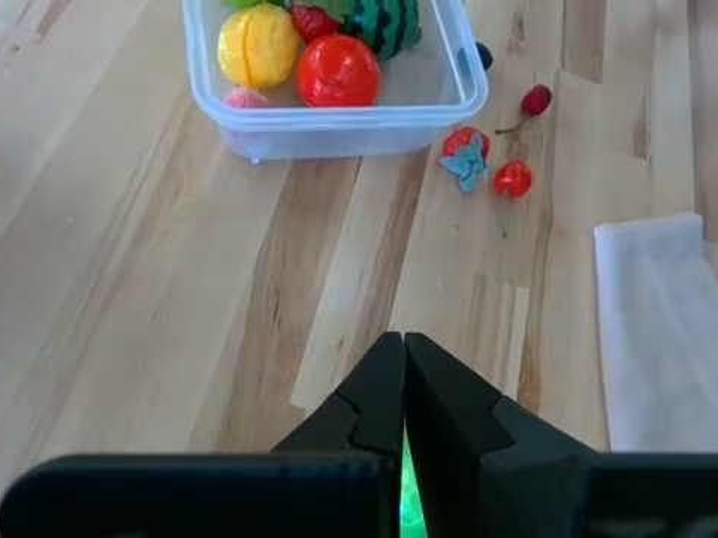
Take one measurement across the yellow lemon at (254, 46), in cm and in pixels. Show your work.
Physical size ≈ 5.0 cm
Edge pixels: (219, 46), (296, 46)
Apparent size = 296 - 219 = 77 px
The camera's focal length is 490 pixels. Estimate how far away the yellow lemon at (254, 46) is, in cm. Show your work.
Distance = focal length * physical size / apparent size = 490 * 5.0 / 77 = 31.8 cm
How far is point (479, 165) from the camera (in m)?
0.334
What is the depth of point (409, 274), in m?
0.304
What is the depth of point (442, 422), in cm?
7.3
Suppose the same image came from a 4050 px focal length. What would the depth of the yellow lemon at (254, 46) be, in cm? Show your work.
Distance = focal length * physical size / apparent size = 4050 * 5.0 / 77 = 263.0 cm
